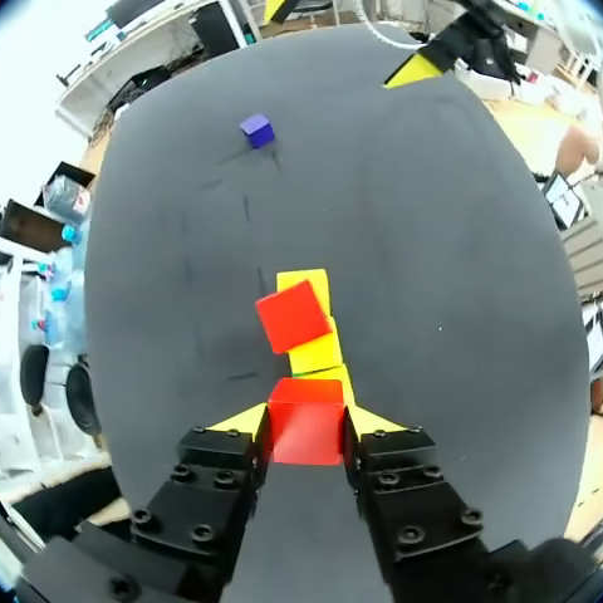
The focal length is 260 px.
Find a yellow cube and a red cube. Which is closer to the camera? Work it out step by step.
Yellow cube: pixel (341, 369), depth: about 15.6 cm
Red cube: pixel (290, 313), depth: about 13.3 cm
Comparison: 13.3 < 15.6
Closer: red cube
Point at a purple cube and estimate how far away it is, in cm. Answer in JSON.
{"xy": [258, 128], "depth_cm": 26.1}
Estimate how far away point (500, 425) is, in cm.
20.2
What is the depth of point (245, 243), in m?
0.272
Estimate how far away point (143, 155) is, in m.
0.334
